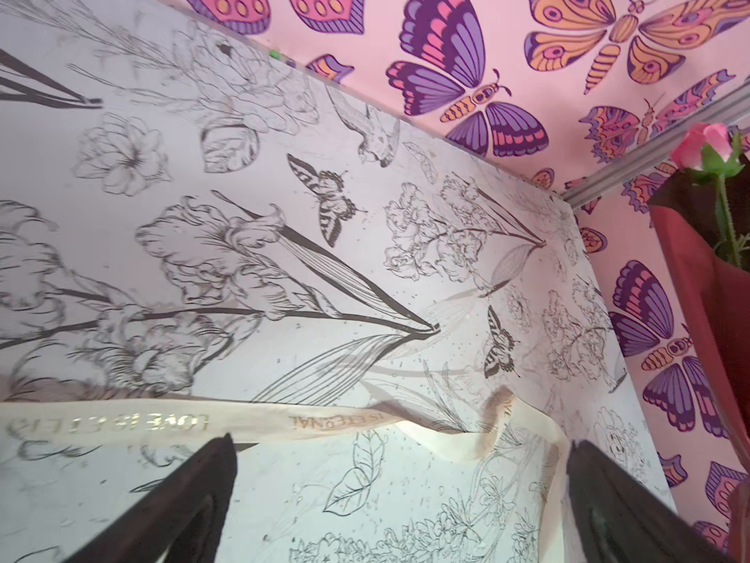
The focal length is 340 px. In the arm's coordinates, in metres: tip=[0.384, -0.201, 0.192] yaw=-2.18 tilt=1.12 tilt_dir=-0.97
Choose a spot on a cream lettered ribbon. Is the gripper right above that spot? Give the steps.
Cream lettered ribbon: pixel (121, 420)
Going straight down, the gripper lands at: (227, 477)
Gap right in the picture ≈ -0.064 m
Gap up in the picture ≈ 0.026 m
Picture right, in the arm's axes = (cos(yaw), sin(yaw)) = (cos(-2.18), sin(-2.18)) = (-0.572, -0.820)
Picture up, in the arm's axes = (-sin(yaw), cos(yaw)) = (0.820, -0.572)
Move = gap right × picture right + gap up × picture up = -0.064 × (-0.572, -0.820) + 0.026 × (0.820, -0.572) = (0.058, 0.038) m
New position = tip + move = (0.384, -0.201) + (0.058, 0.038) = (0.442, -0.163) m
Length of the move = √(0.058² + 0.038²) = 0.069 m
Lined up (within 0.02 m)? 0.069 ≥ 0.02, so no
